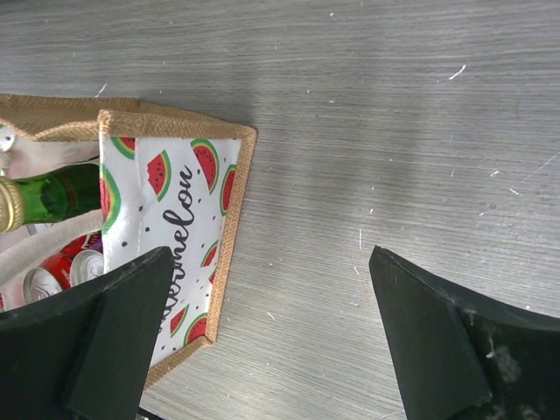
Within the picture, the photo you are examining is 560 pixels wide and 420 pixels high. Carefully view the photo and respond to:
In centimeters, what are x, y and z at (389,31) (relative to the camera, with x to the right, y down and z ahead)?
(8.2, -13.1, 24.5)

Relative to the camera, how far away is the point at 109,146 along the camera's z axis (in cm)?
17.7

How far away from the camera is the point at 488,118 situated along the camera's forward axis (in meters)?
0.23

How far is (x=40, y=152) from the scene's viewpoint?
27.1 centimetres

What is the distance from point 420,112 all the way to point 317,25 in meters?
0.10

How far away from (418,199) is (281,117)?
12.8 centimetres

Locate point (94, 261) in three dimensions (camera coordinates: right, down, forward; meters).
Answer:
(-0.129, 0.034, 0.244)

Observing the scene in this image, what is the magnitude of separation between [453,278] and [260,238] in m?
0.16

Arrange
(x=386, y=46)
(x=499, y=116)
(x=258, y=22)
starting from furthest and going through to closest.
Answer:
(x=258, y=22) → (x=386, y=46) → (x=499, y=116)

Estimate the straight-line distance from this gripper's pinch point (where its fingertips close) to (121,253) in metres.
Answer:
0.10

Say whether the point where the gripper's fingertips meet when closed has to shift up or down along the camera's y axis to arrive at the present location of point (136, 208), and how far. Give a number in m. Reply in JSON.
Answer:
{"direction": "up", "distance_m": 0.021}

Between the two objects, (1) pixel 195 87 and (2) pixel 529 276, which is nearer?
(2) pixel 529 276

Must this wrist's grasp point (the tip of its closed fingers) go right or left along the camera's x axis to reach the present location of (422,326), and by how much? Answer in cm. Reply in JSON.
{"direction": "right", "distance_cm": 4.5}

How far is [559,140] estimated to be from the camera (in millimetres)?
215

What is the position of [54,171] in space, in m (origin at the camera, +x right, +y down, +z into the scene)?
(-0.130, -0.025, 0.201)

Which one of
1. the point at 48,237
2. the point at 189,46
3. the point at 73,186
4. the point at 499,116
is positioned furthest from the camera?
the point at 189,46

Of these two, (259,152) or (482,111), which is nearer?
(482,111)

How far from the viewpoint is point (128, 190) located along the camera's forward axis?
0.638 feet

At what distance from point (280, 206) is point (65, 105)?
0.19 metres

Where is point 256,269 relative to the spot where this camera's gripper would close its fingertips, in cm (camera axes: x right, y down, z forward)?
(-1.5, 3.4, 17.3)

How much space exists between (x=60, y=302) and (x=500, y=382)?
0.327 feet

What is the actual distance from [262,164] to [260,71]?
0.256 feet

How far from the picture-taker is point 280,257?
0.31 meters

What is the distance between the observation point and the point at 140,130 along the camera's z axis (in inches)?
7.60

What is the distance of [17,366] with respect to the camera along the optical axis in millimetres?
61

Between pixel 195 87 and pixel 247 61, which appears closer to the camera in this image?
pixel 247 61

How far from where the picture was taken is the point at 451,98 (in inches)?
9.26
